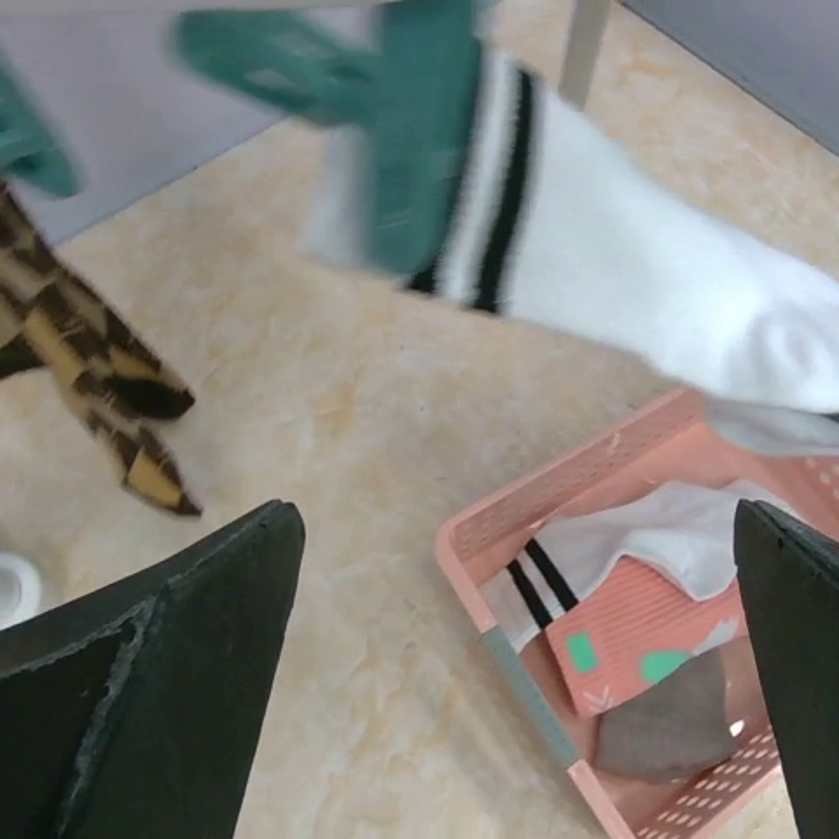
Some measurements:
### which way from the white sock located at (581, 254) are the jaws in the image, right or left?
left

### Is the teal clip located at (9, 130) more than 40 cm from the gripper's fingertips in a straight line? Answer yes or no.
no

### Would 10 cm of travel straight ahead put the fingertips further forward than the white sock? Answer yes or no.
yes

